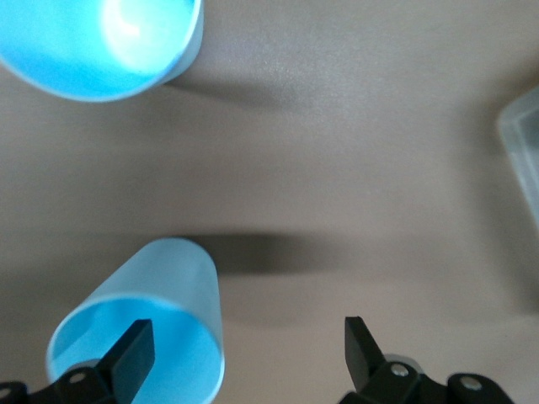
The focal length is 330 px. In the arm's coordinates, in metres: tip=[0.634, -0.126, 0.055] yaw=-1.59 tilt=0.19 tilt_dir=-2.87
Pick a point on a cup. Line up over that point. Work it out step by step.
Cup: pixel (165, 285)
Where the gripper would land: (249, 256)
Gap right in the image ~ -0.042 m
Gap up in the image ~ 0.018 m (as if seen from straight overhead; perspective puts the point's pixel below the landing spot)
Image right, in the arm's axes = (cos(yaw), sin(yaw)) = (cos(-1.59), sin(-1.59)) = (-0.019, -1.000)
Image up, in the arm's axes = (-sin(yaw), cos(yaw)) = (1.000, -0.019)
Move = gap right * image right + gap up * image up = -0.042 * (-0.019, -1.000) + 0.018 * (1.000, -0.019) = (0.019, 0.042) m
New position = tip + move = (0.634, -0.126) + (0.019, 0.042) = (0.653, -0.084) m
Length of the move = sqrt(0.019**2 + 0.042**2) = 0.046 m
Lined up to begin with (within 0.02 m)? 0.046 >= 0.02, so no
